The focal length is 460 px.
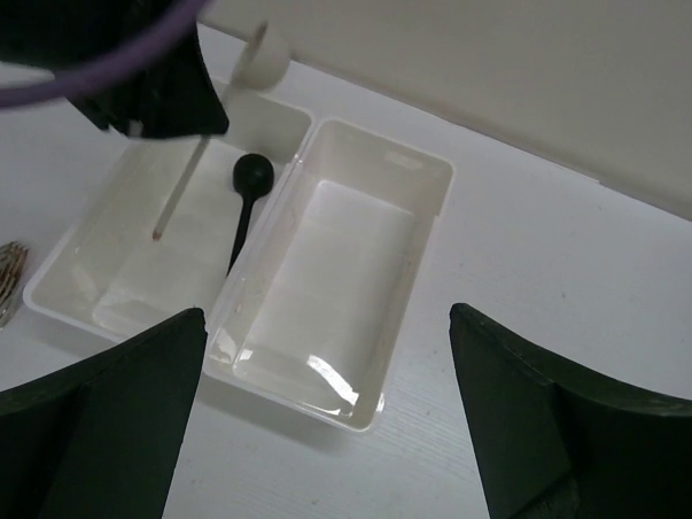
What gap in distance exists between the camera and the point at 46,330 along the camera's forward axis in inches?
16.40

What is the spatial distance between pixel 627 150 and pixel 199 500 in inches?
22.82

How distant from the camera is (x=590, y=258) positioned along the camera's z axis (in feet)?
1.705

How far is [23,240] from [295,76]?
361 mm

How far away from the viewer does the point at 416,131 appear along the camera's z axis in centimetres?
56.5

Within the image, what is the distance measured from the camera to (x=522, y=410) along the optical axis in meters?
0.089

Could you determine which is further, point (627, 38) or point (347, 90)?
point (347, 90)

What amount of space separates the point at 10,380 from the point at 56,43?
327 millimetres

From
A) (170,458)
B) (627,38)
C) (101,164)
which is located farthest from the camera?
(101,164)

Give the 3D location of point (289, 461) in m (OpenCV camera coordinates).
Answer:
(-0.049, 0.177, 0.398)

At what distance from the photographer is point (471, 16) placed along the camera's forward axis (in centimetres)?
45.5

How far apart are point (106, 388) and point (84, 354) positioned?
384 mm

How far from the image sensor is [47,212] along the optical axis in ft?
1.519

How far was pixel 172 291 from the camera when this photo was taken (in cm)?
44.2

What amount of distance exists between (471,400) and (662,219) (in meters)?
0.568

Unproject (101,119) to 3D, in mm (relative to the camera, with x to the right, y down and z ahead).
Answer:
(-131, -75, 240)

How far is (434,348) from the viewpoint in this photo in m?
0.454

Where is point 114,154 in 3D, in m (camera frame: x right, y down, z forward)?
(-0.259, -0.117, 0.500)

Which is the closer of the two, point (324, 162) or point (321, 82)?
point (324, 162)

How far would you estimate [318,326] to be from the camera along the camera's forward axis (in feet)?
1.461

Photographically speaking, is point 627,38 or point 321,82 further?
point 321,82

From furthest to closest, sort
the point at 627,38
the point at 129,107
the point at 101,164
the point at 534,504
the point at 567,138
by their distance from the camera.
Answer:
1. the point at 567,138
2. the point at 101,164
3. the point at 627,38
4. the point at 129,107
5. the point at 534,504
